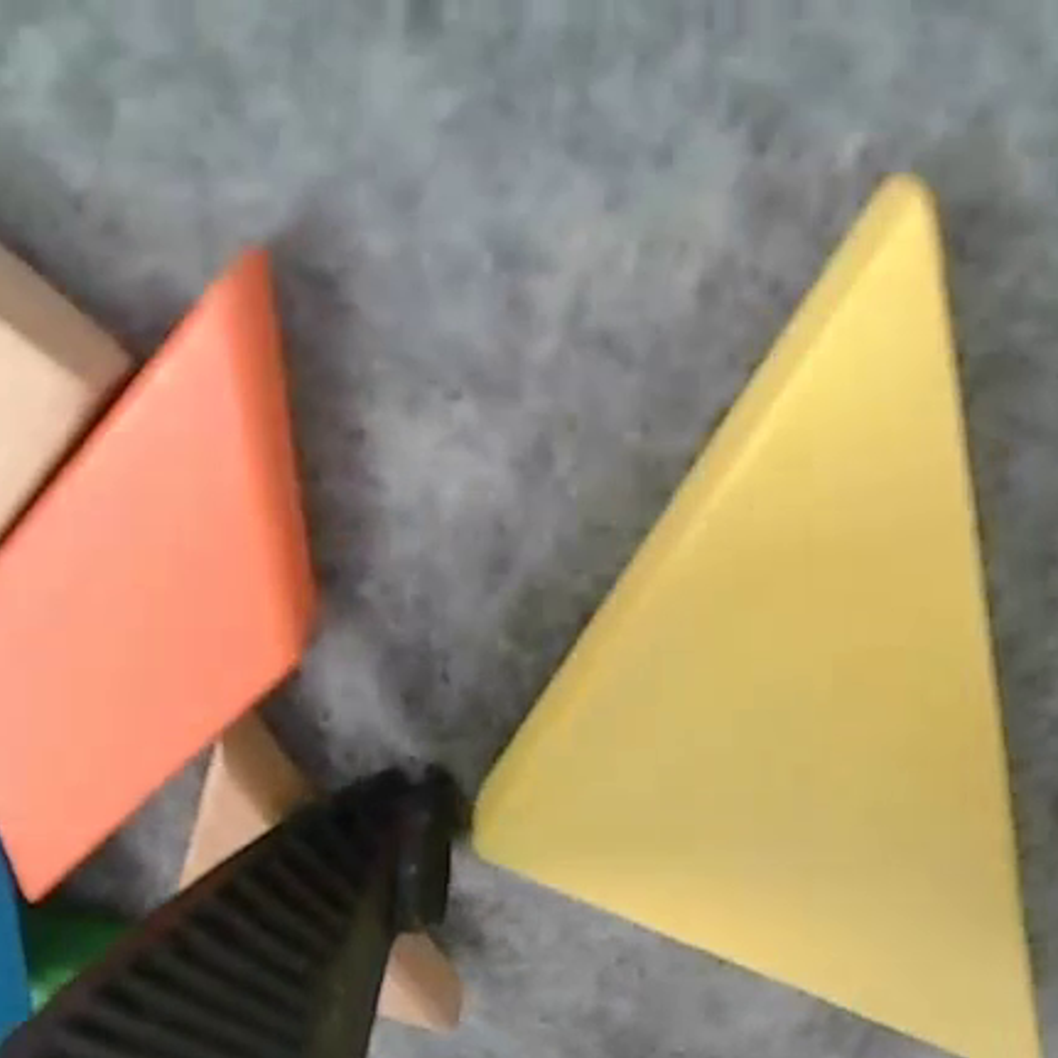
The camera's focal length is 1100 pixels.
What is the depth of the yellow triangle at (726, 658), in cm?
9.3
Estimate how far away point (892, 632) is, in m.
0.091
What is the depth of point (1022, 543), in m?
0.090
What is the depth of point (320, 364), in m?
0.089
